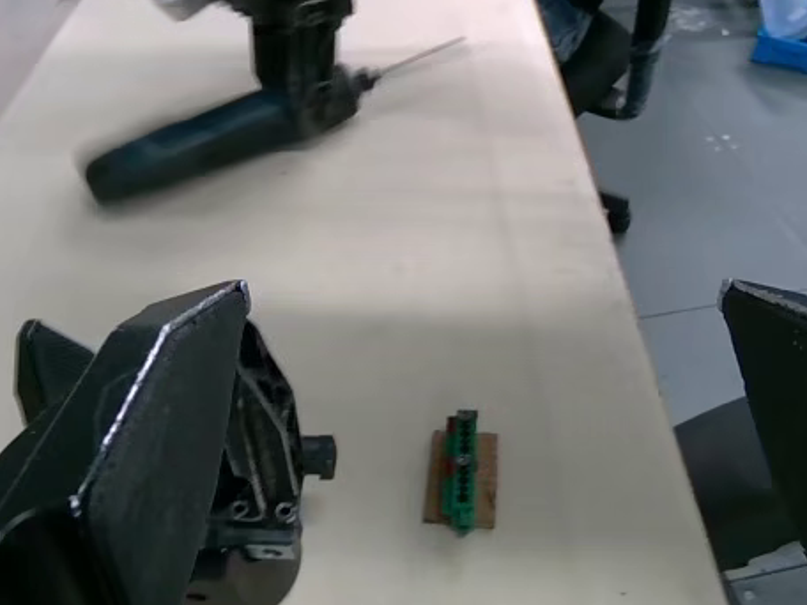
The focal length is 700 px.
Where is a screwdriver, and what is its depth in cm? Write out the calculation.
Position in the image: (257, 124)
Edge pixels: (267, 89), (286, 146)
Span in the image = sqrt((286 - 267)**2 + (146 - 89)**2) = 60 px
Real span ~ 3.6 cm
Distance from the camera = focal length * real span / span in the image = 700 * 3.6 / 60 = 42.0 cm
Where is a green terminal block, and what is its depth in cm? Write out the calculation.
Position in the image: (461, 439)
Edge pixels: (457, 531), (462, 411)
Span in the image = sqrt((462 - 457)**2 + (531 - 411)**2) = 120 px
Real span ~ 4.6 cm
Distance from the camera = focal length * real span / span in the image = 700 * 4.6 / 120 = 26.8 cm
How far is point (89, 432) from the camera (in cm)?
6.3
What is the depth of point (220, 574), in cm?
20.2
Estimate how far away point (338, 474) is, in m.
0.281
